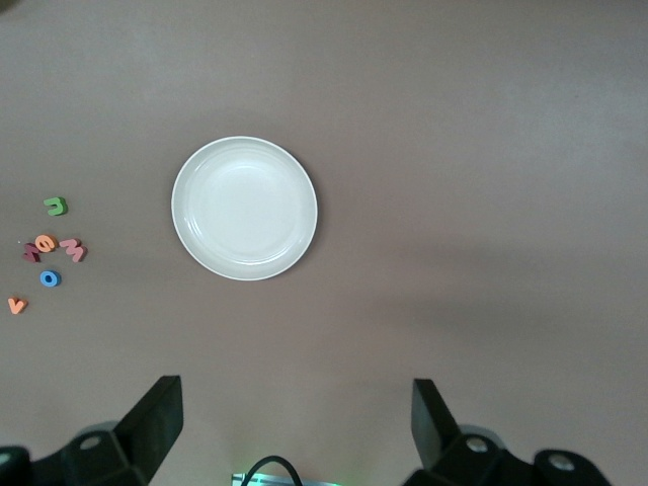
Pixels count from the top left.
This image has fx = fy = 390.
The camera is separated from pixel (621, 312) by 58.9 cm.
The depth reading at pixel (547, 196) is 54.7 cm.
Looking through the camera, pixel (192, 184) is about 53.5 cm away.
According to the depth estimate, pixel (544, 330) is 59.8 cm from the camera.
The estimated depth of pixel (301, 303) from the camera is 59.2 cm.
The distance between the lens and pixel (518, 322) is 59.5 cm.
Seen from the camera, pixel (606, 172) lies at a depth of 53.8 cm.
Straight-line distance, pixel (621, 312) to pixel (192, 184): 65.9 cm.
